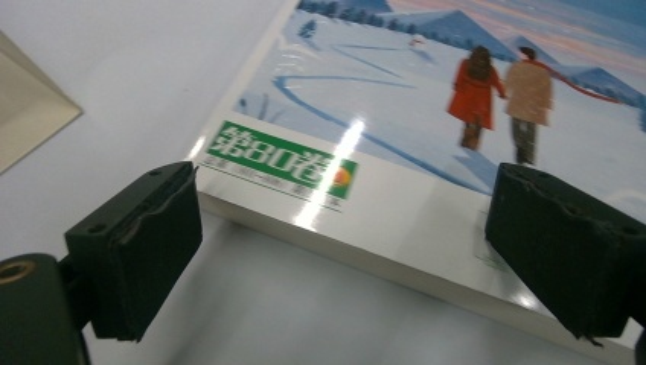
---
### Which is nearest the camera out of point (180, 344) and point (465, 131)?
Point (180, 344).

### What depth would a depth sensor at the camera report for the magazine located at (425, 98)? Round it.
It's about 13 cm away.

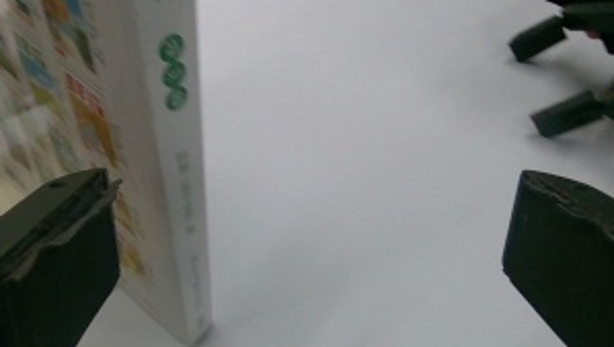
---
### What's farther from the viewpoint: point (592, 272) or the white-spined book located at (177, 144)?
The farther one is the white-spined book located at (177, 144).

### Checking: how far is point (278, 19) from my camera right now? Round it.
About 42 cm from the camera.

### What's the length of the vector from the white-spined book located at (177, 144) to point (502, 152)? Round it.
~27 cm

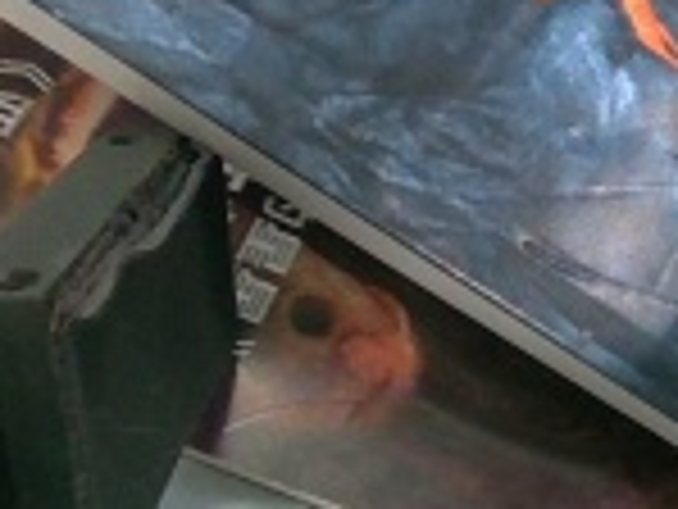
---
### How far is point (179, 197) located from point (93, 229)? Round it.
Approximately 1 cm.

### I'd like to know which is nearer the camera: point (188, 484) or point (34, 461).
The closer one is point (34, 461).

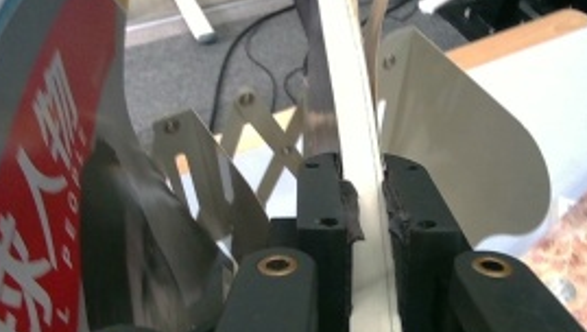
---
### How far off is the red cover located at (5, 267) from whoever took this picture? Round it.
Looks like 10 cm.

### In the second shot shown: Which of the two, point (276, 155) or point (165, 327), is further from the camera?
point (276, 155)

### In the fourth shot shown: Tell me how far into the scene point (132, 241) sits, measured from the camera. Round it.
It's about 21 cm away.

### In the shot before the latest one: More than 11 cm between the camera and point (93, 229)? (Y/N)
N

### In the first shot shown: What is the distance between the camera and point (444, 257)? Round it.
10 cm.

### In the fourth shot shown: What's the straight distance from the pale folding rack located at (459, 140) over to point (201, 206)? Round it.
Roughly 18 cm in a straight line.

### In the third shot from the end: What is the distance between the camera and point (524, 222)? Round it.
It's about 9 cm away.

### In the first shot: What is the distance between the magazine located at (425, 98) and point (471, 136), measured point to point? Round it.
They're about 2 cm apart.

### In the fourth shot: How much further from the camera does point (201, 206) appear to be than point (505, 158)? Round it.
Something like 7 cm.

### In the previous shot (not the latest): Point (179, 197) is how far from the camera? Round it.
Close to 8 cm.

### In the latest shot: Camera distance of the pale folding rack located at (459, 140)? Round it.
Approximately 29 cm.

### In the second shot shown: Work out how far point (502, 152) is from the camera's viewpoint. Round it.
Around 32 cm.

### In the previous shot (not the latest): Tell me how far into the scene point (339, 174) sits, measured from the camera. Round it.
Maybe 8 cm.

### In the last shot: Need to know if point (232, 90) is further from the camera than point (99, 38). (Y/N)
Y

